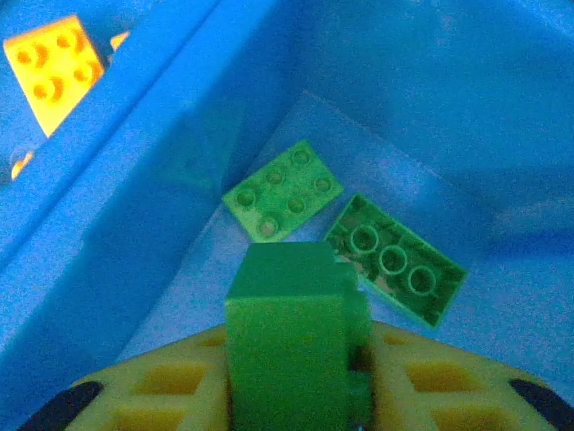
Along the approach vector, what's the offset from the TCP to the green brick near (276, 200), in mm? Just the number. 90
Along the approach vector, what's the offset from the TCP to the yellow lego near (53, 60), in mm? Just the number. 100
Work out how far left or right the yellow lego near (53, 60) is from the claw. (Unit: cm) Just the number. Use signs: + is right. -10.3
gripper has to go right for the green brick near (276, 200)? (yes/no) No
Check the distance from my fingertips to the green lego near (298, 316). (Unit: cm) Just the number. 3.1
